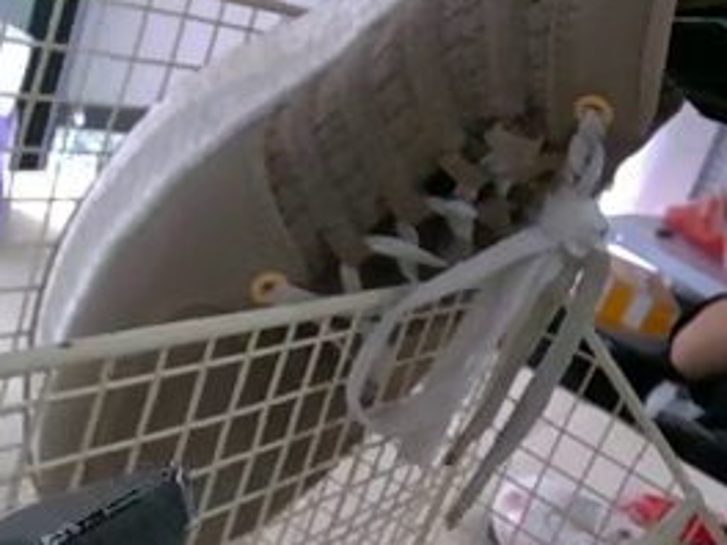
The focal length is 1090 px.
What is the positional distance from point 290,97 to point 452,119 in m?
0.031

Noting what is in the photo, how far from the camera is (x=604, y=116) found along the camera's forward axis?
20.6cm

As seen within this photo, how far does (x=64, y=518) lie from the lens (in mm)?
79

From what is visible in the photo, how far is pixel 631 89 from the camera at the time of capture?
203mm

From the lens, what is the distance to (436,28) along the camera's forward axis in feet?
0.678

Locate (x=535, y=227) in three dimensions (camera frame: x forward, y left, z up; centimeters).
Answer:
(21.8, -3.5, 0.9)

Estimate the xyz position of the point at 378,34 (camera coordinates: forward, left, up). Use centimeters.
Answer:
(21.1, -0.3, 4.4)

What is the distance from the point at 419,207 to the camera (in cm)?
21.7

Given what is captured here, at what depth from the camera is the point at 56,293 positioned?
0.230 metres

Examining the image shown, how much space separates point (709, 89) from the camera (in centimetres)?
24.6

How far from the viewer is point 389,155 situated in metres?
0.213

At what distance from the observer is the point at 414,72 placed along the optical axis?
0.209m

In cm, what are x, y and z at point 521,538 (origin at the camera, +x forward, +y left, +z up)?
(47.4, -7.1, -11.9)
